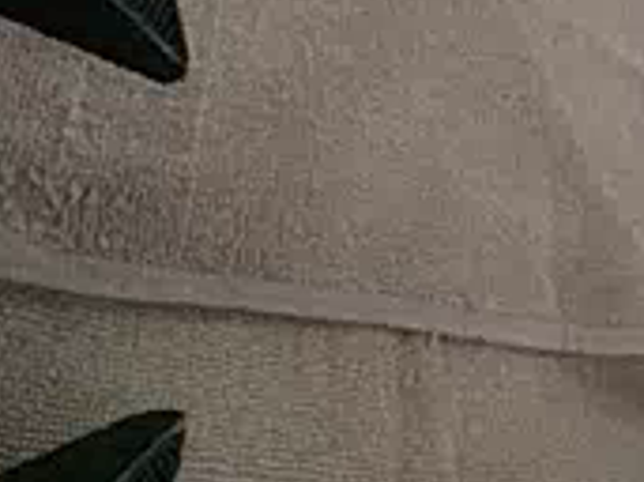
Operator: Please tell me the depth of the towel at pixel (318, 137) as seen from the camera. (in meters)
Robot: Around 0.265 m.
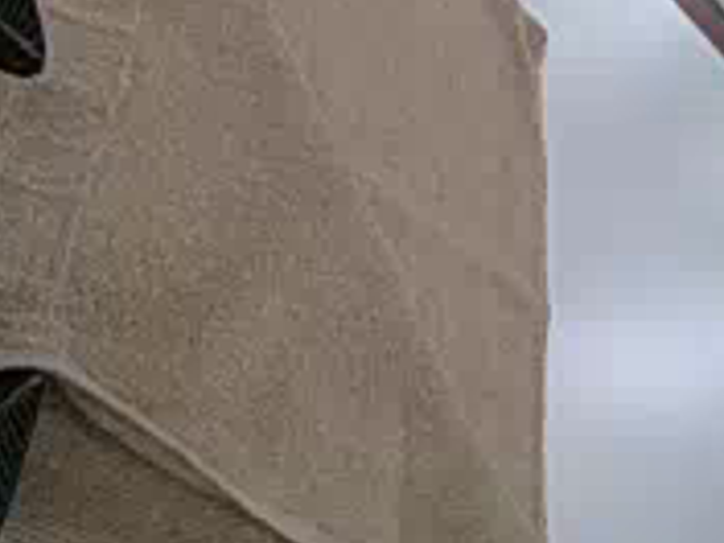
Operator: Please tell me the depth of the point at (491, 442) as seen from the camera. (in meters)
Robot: Around 0.384 m.
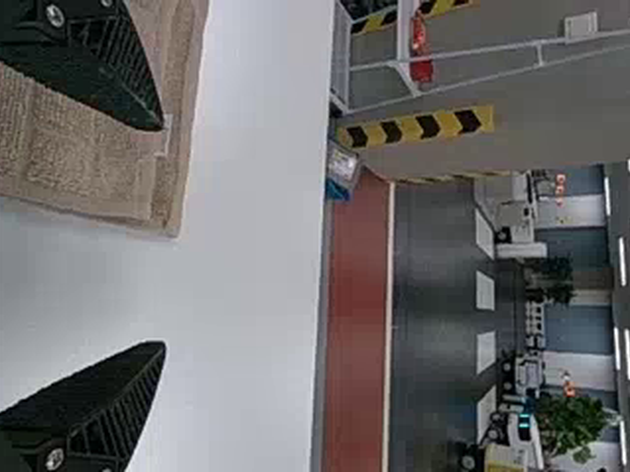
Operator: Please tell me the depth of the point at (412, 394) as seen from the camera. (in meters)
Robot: Around 3.352 m.
